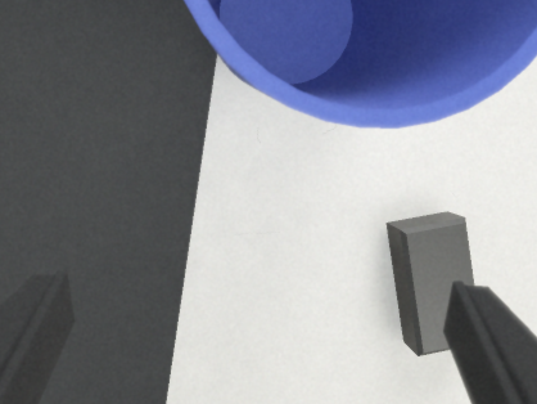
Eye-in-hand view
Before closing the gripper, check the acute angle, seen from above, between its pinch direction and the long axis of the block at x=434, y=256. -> 80°
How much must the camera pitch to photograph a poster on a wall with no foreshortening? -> 79°
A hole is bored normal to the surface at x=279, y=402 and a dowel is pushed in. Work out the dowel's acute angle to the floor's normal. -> 0°
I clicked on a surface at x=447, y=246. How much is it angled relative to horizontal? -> 0°
